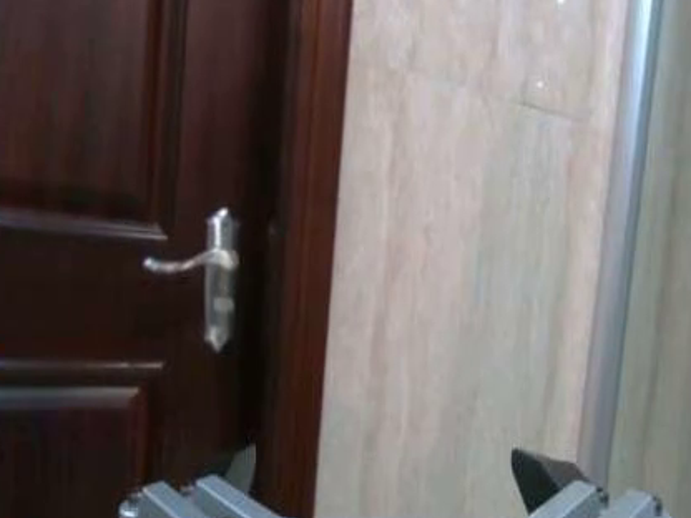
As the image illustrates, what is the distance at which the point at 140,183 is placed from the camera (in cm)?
66.7

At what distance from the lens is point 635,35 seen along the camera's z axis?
0.841 meters

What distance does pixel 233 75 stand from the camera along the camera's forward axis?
69.9 cm

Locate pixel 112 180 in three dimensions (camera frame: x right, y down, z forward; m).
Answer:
(-0.276, -0.070, 0.655)

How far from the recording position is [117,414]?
66.6 cm

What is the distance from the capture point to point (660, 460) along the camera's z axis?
2.901 ft

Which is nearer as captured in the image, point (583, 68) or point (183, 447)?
point (183, 447)

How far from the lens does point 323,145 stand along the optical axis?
2.117ft

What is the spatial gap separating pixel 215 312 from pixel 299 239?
5.61 inches

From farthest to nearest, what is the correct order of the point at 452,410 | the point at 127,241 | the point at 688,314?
1. the point at 688,314
2. the point at 452,410
3. the point at 127,241

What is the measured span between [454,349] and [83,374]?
474 mm

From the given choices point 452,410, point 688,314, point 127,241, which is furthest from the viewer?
point 688,314

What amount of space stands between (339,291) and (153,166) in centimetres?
25.4

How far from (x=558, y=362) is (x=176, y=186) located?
59.0cm

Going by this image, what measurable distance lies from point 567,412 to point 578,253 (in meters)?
0.189

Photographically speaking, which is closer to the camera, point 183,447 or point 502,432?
point 183,447

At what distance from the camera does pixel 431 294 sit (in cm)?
73.0

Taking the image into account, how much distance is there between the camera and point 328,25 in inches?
25.21

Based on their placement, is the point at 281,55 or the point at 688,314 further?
the point at 688,314

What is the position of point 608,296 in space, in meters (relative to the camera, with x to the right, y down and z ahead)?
(0.412, 0.044, 0.831)

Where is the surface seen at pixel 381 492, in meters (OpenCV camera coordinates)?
(0.050, 0.233, 0.714)

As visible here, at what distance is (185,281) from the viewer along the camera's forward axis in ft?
2.258

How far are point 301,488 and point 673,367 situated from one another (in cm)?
64.5
